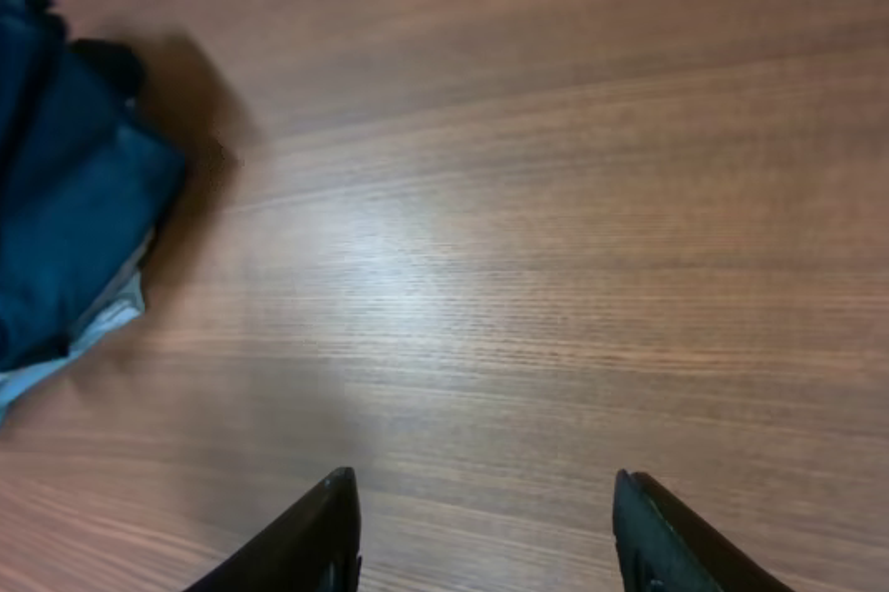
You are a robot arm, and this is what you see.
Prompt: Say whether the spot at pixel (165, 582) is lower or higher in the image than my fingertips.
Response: lower

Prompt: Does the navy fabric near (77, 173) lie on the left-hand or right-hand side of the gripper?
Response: left

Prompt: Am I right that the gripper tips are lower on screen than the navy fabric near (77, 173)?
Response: yes

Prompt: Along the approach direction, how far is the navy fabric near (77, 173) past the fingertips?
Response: 0.281 m

